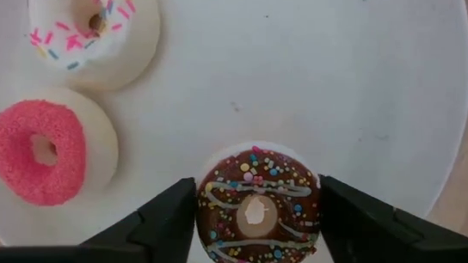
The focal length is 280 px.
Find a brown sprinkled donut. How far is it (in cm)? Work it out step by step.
Location: (256, 215)
Endpoints: (198, 210), (317, 210)
Span in pixels = 317 − 198 = 119 px
Physical span ≈ 3.9 cm
Depth = focal length × physical span / span in pixels = 280 × 3.9 / 119 = 9.2 cm
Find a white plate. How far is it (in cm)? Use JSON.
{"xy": [362, 79], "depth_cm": 10.6}
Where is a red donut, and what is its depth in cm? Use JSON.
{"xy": [40, 151], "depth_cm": 11.4}
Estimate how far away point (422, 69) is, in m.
0.10
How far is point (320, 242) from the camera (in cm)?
11.4
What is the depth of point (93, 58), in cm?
9.9
